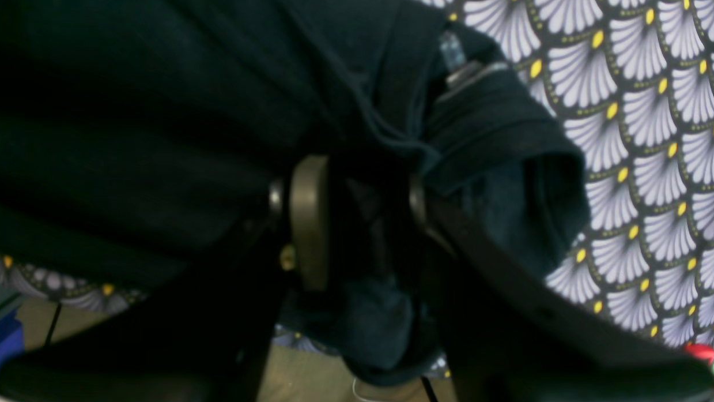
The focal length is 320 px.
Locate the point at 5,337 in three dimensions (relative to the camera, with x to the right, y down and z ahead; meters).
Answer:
(-0.299, 0.116, 0.262)

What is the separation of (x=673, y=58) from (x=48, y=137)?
23.2cm

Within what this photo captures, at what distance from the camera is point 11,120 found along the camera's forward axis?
95 millimetres

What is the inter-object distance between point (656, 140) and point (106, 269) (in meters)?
0.223

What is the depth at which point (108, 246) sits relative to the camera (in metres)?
0.107

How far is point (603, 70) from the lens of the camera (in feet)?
0.415

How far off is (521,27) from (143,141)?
5.52 inches

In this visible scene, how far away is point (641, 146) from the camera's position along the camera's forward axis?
5.36 inches

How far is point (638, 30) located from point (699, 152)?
6.5cm

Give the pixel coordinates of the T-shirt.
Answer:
(161, 111)

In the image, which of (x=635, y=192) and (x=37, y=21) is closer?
(x=37, y=21)

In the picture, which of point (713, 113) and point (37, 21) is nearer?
point (37, 21)

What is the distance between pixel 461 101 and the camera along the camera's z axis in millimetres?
99

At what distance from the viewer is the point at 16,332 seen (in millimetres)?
271

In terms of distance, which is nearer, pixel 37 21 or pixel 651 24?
pixel 37 21

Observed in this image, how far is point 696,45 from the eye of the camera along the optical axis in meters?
0.128

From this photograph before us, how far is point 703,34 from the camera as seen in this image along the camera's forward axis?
127 mm

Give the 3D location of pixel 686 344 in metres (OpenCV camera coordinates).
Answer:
(0.179, 0.078, 0.166)
